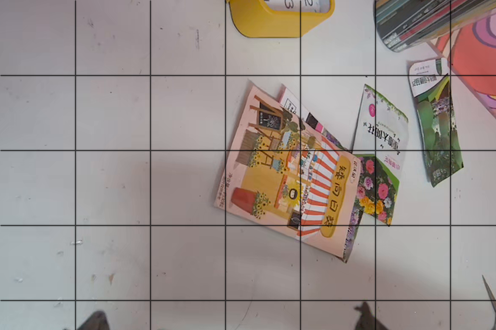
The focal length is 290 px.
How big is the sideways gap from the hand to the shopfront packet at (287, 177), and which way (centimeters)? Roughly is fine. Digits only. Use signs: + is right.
6

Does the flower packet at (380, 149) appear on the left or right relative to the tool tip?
right

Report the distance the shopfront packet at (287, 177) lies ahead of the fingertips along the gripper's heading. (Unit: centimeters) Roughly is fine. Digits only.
20

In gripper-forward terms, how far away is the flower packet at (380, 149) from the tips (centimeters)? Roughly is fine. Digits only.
28

